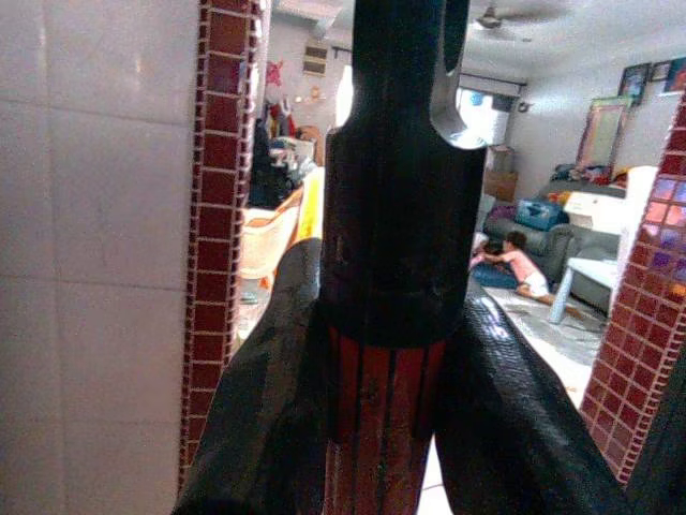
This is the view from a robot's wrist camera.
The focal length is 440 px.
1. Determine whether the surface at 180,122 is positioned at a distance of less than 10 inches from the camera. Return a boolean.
false
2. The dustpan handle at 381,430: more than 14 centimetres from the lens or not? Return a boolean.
false
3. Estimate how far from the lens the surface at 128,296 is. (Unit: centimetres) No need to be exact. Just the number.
66
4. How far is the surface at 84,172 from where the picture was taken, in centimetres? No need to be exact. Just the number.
60
